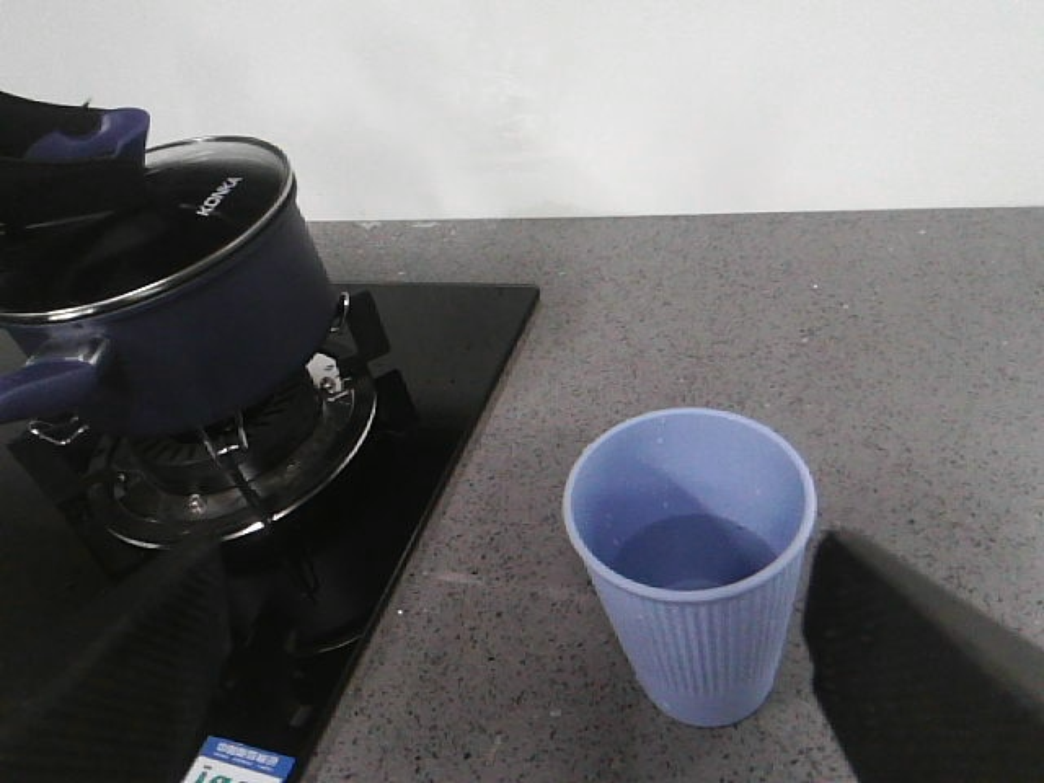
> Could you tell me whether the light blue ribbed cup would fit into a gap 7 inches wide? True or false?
true
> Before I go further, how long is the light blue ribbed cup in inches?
The longest visible dimension of the light blue ribbed cup is 4.4 inches.
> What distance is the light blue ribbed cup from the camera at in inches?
In camera coordinates, the light blue ribbed cup has a depth of 10.3 inches.
